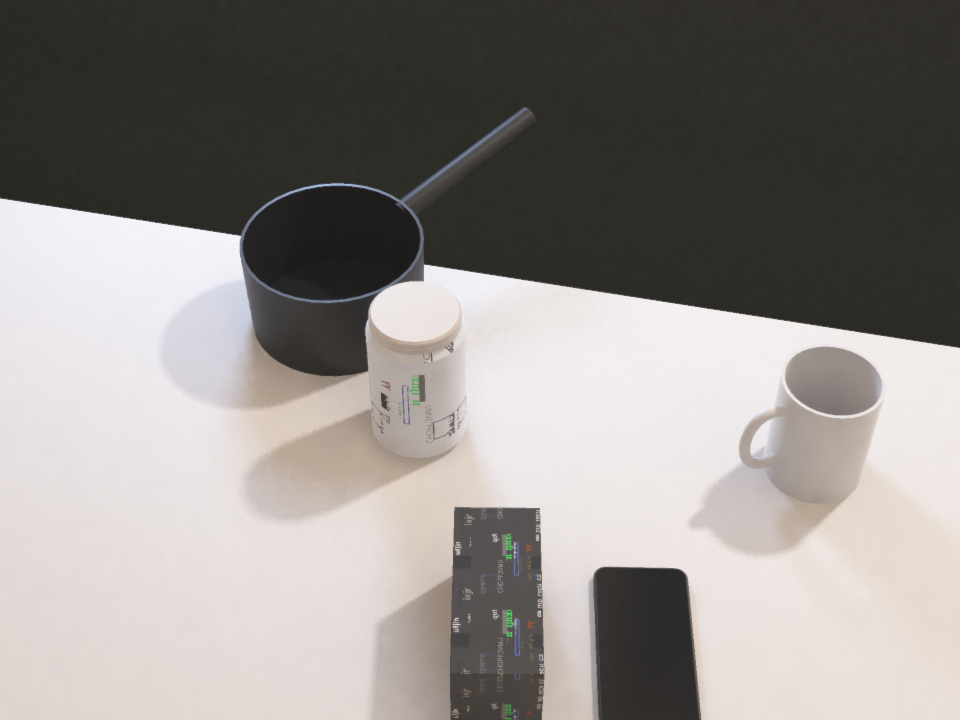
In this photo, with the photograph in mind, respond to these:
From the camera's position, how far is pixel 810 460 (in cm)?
120.7

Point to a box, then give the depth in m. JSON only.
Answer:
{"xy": [496, 615], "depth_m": 1.055}

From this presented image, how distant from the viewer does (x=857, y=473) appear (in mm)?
1232

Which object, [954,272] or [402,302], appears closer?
[402,302]

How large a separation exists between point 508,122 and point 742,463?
41.2 cm

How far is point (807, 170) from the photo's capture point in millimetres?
1640

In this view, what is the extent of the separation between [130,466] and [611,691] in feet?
1.53

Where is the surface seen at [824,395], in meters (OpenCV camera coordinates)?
(0.300, 0.031, 1.265)

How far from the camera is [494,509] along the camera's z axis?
112.5 centimetres

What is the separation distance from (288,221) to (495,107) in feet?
1.23

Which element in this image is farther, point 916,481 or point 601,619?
point 916,481

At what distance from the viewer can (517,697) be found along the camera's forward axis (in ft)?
3.41

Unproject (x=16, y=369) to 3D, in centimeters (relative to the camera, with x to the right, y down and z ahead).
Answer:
(-43.2, 0.9, 135.3)

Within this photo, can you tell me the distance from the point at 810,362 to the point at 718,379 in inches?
5.01

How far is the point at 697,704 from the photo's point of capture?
43.02 inches

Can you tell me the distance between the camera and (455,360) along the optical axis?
1.21 m

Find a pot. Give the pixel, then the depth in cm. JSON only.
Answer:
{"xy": [342, 258], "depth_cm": 145.9}

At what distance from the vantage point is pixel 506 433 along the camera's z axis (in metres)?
1.30

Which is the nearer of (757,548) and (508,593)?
(508,593)
